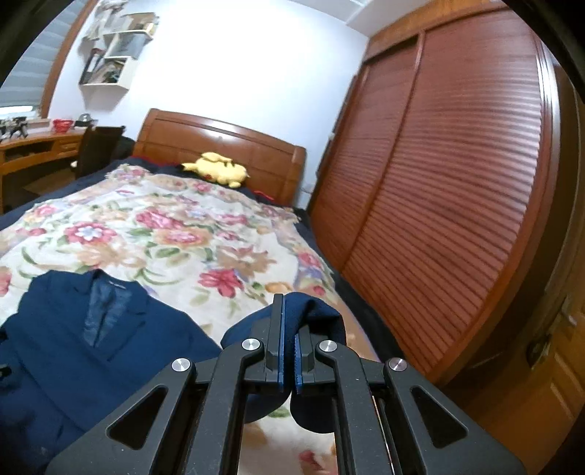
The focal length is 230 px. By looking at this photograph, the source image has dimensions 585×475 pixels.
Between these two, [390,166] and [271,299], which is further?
[390,166]

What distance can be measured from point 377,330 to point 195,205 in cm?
110.7

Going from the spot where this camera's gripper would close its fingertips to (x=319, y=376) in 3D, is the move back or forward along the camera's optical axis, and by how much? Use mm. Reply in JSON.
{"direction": "back", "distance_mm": 61}

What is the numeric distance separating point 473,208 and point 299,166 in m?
1.57

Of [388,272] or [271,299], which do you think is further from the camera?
[388,272]

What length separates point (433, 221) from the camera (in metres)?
0.57

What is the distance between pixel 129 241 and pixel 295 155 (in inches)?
59.86

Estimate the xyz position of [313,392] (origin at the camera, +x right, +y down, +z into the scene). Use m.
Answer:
(0.009, 0.053, 0.067)

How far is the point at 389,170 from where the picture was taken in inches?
32.82

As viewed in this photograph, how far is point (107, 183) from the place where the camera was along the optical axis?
986 mm

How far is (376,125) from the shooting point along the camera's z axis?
1.03 metres

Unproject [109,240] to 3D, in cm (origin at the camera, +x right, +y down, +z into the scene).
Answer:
(-59.3, -0.7, 58.3)

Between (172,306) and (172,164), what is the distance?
4.374 ft

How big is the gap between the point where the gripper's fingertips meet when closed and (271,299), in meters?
0.53

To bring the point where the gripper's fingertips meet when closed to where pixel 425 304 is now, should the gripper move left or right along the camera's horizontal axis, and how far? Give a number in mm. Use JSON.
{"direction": "right", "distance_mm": 393}

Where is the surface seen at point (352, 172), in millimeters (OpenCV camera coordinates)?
(372, -396, 1195)

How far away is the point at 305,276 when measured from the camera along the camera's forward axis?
73.3 cm

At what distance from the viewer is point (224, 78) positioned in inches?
58.49

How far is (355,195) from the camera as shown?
1.12 meters

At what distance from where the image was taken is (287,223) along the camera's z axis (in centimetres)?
137.5

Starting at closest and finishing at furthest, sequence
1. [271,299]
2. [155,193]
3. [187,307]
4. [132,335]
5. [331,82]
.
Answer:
[132,335], [187,307], [271,299], [155,193], [331,82]

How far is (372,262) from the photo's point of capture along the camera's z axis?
32.81 inches

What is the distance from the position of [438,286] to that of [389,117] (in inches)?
33.47

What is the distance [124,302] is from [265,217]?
1.02 metres

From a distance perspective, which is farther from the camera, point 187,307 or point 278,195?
point 278,195

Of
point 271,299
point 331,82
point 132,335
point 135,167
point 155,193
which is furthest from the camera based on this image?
point 331,82

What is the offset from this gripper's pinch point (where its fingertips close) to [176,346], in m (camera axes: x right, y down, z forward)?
(-0.208, 0.160, 0.227)
